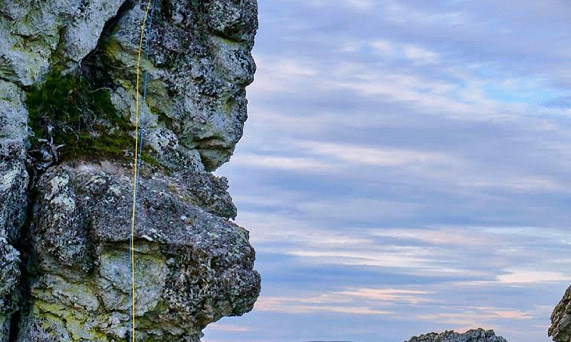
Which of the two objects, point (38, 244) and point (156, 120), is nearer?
point (38, 244)

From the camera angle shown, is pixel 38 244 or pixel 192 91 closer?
pixel 38 244

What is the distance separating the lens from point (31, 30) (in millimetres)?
28140

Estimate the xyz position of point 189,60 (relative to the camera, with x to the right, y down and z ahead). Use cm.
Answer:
(-325, -376, 3225)

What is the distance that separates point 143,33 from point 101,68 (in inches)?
70.5

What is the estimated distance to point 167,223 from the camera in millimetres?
27878

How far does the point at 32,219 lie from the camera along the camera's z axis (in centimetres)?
2733

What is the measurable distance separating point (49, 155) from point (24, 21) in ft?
13.1

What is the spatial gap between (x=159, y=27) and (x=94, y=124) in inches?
167

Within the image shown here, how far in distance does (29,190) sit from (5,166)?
44.1 inches

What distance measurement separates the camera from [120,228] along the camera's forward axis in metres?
26.9

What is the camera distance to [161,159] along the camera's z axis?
102 ft

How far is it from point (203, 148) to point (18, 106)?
736cm

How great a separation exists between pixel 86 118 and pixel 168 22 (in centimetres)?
468

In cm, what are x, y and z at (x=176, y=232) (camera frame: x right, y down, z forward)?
(-319, 180, 2781)

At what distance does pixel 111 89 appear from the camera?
31.3 m

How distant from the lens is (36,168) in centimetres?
2781

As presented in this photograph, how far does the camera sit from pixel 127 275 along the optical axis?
1073 inches

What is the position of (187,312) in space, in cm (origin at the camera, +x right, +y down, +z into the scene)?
(-285, 415, 2766)

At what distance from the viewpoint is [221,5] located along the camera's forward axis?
32.3 m
